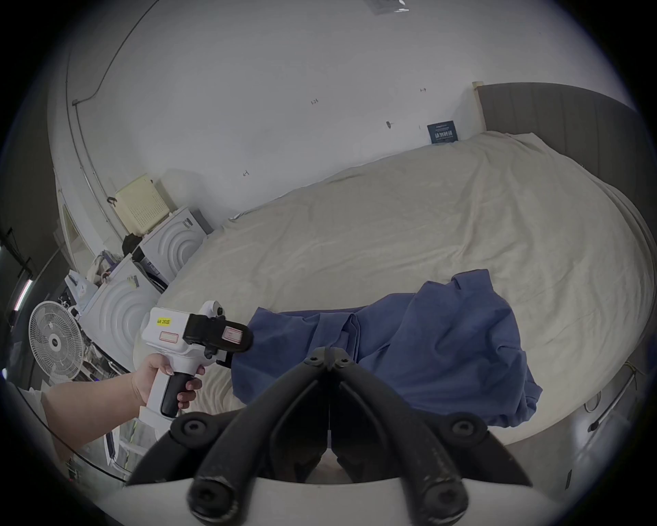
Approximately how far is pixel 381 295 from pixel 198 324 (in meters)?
0.27

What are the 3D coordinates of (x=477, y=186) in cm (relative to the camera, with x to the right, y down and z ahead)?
(38.5, -19.8, 37.8)

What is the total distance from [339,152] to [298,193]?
14.53 inches

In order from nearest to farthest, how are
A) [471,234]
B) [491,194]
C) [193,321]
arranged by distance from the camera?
1. [193,321]
2. [471,234]
3. [491,194]

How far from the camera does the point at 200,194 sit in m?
1.34

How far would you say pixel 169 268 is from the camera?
3.446 ft

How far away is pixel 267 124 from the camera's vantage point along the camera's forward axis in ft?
3.15

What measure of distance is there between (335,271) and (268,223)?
1.768 ft

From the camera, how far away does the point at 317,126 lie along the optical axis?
95.3 cm

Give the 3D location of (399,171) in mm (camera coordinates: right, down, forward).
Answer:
(274, -354, 660)

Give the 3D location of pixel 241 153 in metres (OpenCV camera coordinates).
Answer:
(-0.592, -0.741, 1.098)

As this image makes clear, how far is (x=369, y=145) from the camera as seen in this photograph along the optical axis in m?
0.99

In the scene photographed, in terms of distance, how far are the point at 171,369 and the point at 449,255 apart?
19.05 inches

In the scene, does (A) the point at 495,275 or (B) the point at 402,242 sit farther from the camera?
(B) the point at 402,242

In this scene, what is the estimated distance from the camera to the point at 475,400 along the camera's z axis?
0.13 m

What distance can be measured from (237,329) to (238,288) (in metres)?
0.31

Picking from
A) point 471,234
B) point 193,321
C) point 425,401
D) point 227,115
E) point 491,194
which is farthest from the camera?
point 227,115

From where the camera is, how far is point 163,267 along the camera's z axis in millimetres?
1002

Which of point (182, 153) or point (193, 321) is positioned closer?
point (193, 321)

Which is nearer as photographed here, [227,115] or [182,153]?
[227,115]

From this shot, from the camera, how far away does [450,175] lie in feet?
1.56

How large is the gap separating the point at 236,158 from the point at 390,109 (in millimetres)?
1032

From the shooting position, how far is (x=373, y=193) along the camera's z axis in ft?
1.93
